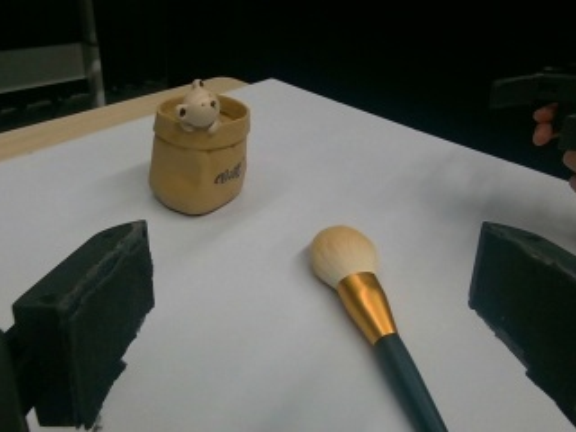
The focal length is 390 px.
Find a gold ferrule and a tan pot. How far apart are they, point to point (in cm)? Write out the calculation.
Gold ferrule: pixel (360, 290), depth ≈ 25.0 cm
Tan pot: pixel (197, 177), depth ≈ 30.1 cm
Difference across the image ≈ 13.9 cm
Depth difference = 30.1 − 25.0 = 5.1 cm
Distance = √(difference across the image² + depth difference²) = √(13.9² + 5.1²) = 14.8 cm
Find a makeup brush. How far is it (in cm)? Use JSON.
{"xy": [344, 256], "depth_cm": 26.6}
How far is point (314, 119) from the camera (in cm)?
52.3
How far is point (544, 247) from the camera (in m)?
0.071
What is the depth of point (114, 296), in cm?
7.1
